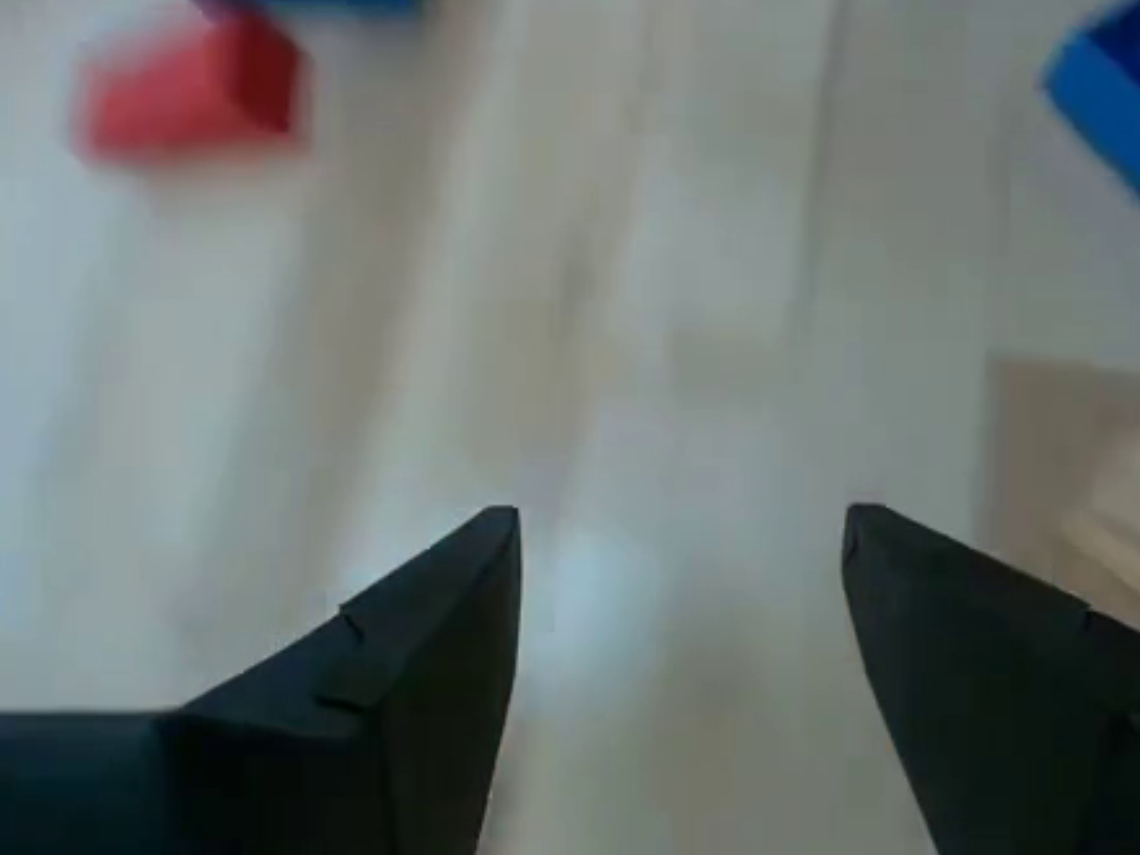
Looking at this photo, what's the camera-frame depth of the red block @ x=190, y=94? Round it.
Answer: About 20cm
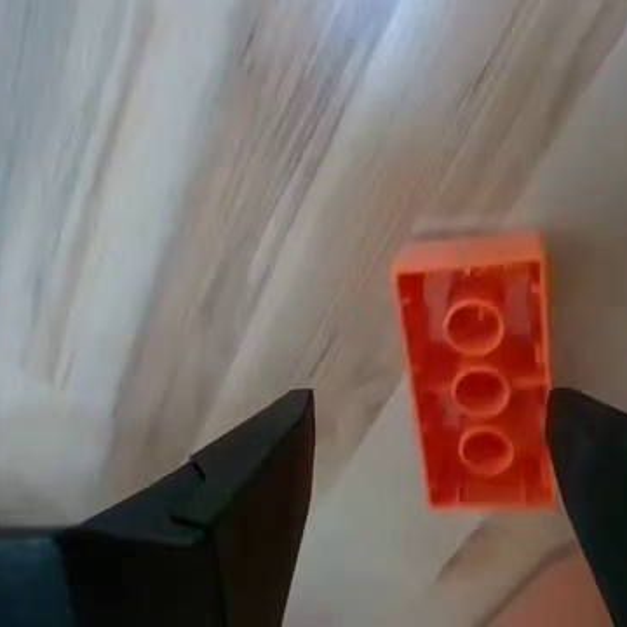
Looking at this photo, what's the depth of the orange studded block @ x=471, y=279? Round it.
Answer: About 12cm
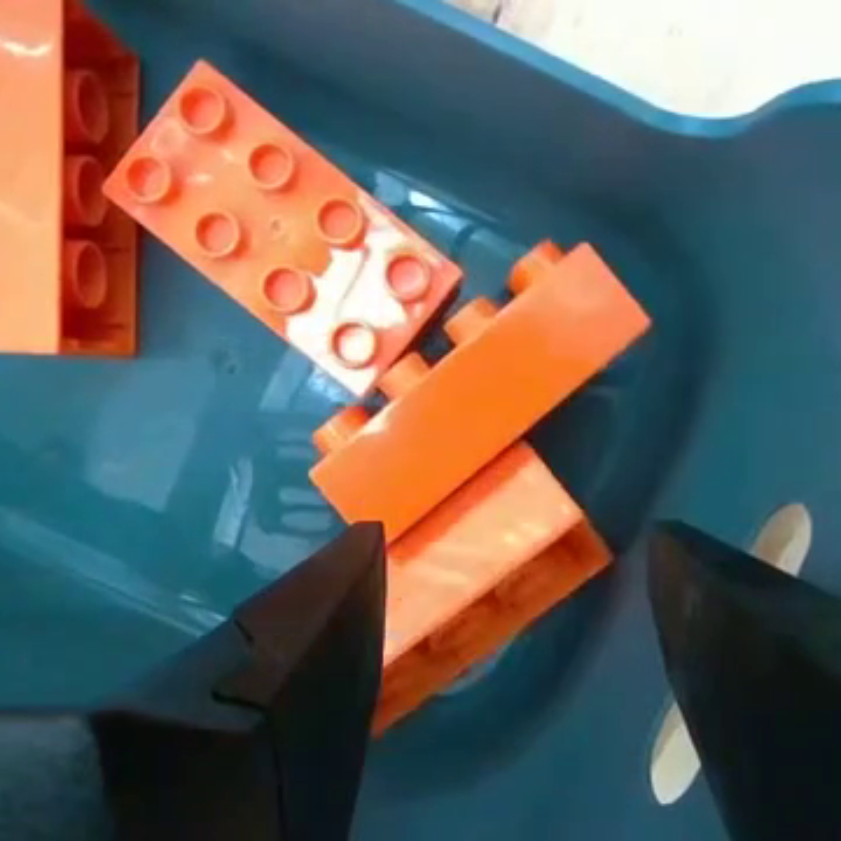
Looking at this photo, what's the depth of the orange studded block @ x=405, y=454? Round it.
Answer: About 14cm
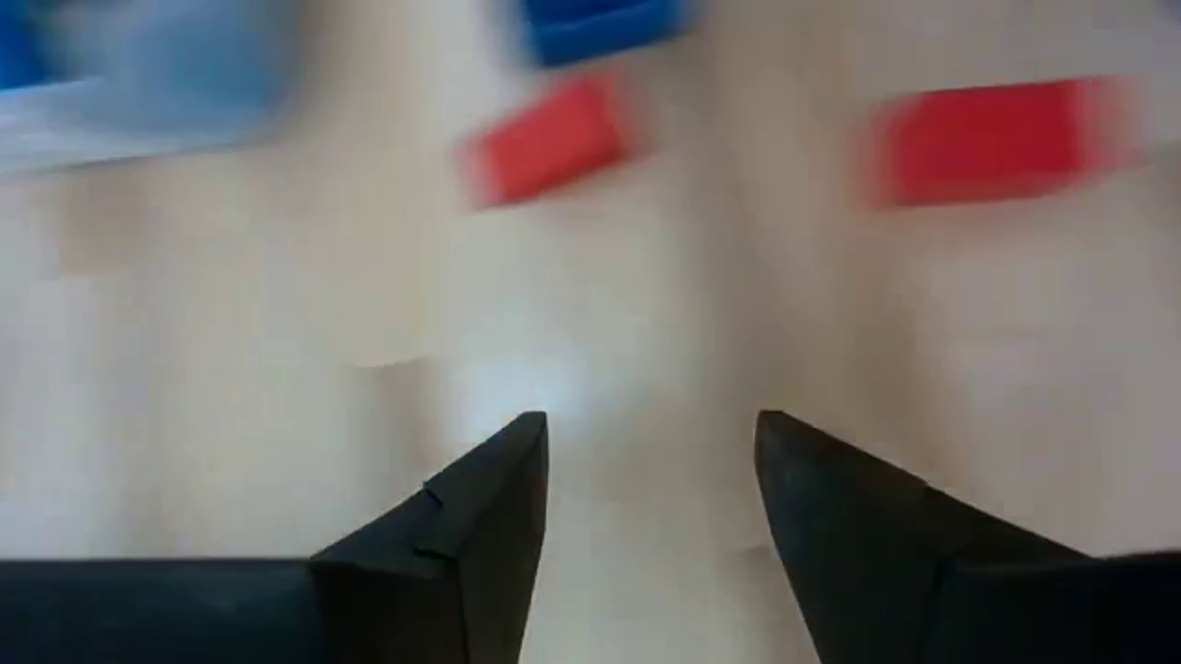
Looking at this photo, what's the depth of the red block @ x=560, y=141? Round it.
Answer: About 21cm
